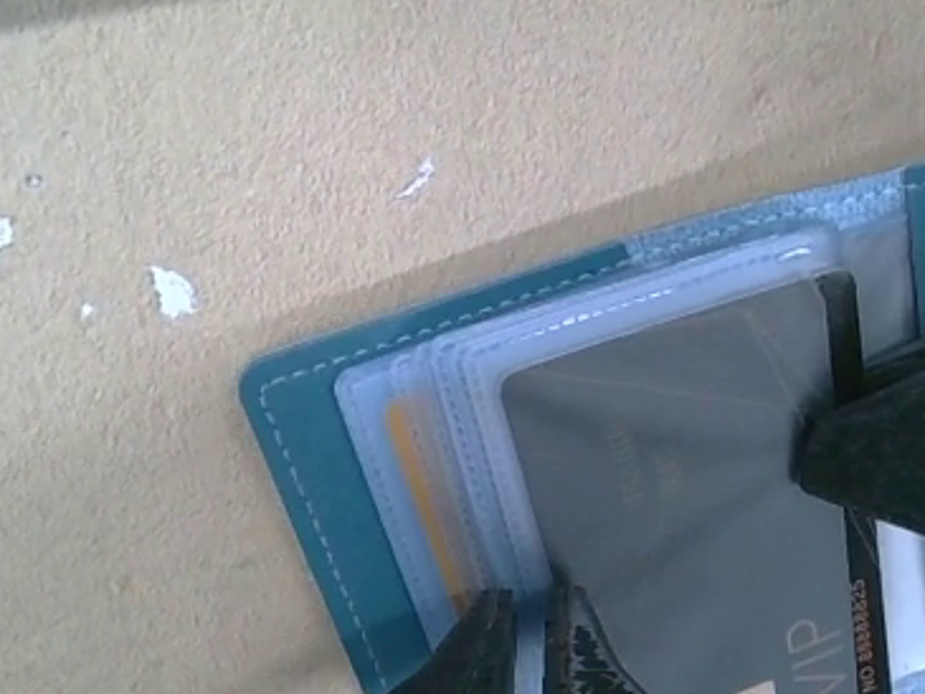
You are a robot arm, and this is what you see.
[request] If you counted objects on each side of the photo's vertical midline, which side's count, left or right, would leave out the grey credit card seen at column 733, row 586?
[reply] left
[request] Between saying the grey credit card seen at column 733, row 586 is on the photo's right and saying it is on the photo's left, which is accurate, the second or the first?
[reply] the first
